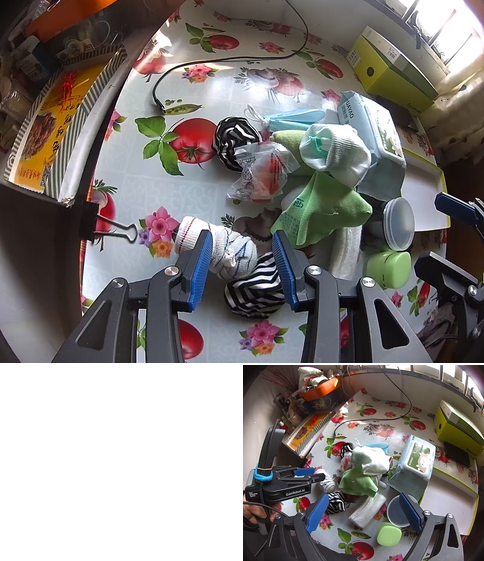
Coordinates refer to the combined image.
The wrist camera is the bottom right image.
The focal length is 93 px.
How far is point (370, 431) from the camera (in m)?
0.346
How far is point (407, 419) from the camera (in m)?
0.348
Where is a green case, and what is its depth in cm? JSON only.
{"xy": [388, 534], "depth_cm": 14.6}
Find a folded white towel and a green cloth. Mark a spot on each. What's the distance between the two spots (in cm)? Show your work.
Folded white towel: pixel (367, 511), depth ≈ 20.9 cm
Green cloth: pixel (357, 481), depth ≈ 20.3 cm
Gap across the image ≈ 8.0 cm
Depth gap = 20.9 − 20.3 = 0.6 cm
Distance = √(gap across the image² + depth gap²) = √(8.0² + 0.6²) = 8.0 cm
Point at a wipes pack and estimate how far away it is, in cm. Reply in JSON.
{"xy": [417, 458], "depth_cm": 19.4}
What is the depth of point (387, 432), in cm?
33.0
